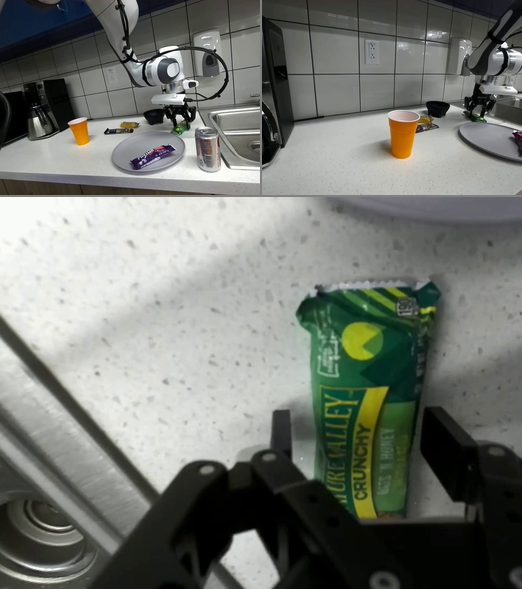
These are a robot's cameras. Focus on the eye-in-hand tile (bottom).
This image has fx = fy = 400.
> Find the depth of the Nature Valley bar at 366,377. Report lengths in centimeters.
The depth is 13.9 cm.
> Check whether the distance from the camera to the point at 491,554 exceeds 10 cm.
no
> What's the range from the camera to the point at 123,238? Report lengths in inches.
About 5.6 in from the camera.
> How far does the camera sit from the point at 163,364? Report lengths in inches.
About 6.5 in.
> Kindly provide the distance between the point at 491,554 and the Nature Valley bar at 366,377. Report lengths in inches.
My estimate is 3.0 in.
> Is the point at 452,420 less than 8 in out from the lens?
yes
